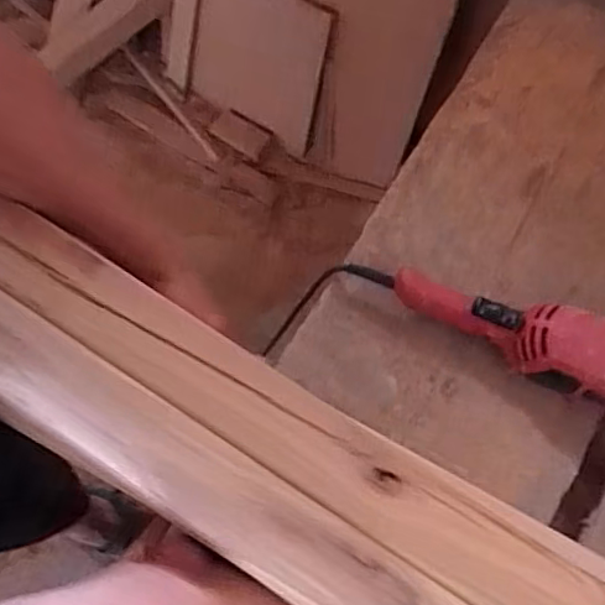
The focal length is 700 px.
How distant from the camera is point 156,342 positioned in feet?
1.577

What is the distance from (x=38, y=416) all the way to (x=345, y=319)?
0.369m

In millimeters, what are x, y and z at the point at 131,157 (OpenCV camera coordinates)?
(-400, -339, 1666)

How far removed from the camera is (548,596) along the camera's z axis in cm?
43.9

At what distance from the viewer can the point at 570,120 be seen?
86.6cm

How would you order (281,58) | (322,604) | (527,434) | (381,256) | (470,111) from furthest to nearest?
(281,58)
(470,111)
(381,256)
(527,434)
(322,604)

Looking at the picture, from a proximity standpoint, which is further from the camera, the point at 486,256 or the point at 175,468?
the point at 486,256

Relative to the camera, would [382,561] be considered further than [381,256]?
No

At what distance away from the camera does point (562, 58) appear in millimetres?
912

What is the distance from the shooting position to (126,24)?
1675 millimetres

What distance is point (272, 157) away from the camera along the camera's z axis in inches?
63.67

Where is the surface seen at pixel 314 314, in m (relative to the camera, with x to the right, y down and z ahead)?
(0.014, 0.014, 0.758)

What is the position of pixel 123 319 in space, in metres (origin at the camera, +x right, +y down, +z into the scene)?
(-0.123, 0.012, 0.485)

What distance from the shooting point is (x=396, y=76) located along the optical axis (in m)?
1.439

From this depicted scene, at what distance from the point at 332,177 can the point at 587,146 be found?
806 mm

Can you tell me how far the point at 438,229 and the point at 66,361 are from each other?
1.526 feet

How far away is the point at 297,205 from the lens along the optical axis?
159.6 cm

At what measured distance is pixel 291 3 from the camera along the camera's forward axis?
4.665ft

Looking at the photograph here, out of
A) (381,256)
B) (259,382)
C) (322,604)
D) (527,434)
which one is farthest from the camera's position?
(381,256)

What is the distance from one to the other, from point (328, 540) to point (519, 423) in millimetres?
349

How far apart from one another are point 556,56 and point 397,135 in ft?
2.020

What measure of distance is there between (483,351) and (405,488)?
1.057 feet

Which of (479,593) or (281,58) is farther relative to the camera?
(281,58)
